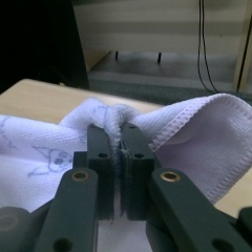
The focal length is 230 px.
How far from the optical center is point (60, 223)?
0.164 ft

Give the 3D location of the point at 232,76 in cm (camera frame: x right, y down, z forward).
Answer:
(67.3, -32.1, 157.9)

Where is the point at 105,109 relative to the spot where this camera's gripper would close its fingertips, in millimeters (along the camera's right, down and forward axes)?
(-3, -15, 10)

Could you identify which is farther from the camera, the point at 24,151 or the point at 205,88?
the point at 205,88

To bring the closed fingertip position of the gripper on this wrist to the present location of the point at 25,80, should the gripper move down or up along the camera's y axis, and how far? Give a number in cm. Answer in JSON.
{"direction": "up", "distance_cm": 15.0}

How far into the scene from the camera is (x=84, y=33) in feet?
5.314

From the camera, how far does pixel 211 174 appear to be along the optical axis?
0.145 m

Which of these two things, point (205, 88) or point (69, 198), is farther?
point (205, 88)

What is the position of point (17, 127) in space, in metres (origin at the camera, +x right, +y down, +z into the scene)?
(-0.076, 0.001, 0.151)

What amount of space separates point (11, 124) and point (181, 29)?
4.547 ft

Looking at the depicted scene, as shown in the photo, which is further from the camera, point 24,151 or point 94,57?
point 94,57

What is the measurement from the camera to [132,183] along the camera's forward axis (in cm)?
8.0

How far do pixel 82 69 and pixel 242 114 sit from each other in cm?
144.4

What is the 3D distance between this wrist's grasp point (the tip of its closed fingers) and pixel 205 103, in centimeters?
5.3

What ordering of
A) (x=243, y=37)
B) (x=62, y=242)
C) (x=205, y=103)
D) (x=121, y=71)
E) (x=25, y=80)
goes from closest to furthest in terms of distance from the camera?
(x=62, y=242) → (x=205, y=103) → (x=25, y=80) → (x=243, y=37) → (x=121, y=71)

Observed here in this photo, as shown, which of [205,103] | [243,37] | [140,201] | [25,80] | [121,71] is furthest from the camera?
[121,71]

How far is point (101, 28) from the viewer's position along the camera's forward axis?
154.2 cm

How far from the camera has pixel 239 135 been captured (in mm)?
128

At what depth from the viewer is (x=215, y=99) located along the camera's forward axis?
0.416 ft

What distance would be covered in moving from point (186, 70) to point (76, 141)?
1.729 m

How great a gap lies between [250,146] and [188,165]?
0.037 meters

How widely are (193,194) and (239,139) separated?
3.01 inches

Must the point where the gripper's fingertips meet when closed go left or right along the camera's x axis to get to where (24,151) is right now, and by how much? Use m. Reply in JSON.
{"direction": "left", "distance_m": 0.063}

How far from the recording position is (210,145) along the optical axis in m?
0.142

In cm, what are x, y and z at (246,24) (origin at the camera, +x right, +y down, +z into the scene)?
(59.0, -50.6, 123.4)

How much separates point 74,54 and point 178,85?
29.26 inches

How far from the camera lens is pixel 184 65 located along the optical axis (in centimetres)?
181.0
